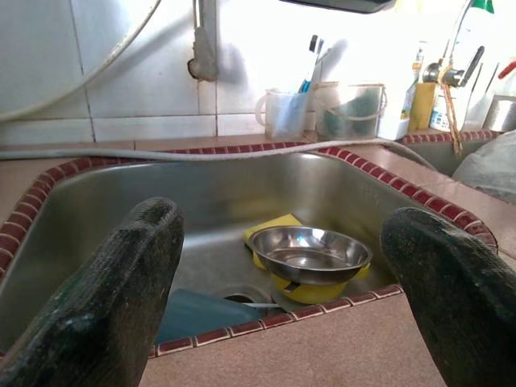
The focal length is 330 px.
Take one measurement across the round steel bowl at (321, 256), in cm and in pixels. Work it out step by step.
True span ≈ 13.2 cm
Edge pixels: (253, 250), (369, 261)
Span in the image = √((369 − 253)² + (261 − 250)²) = 117 px
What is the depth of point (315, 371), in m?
0.158
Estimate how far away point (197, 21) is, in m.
0.450
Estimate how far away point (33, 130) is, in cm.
45.4
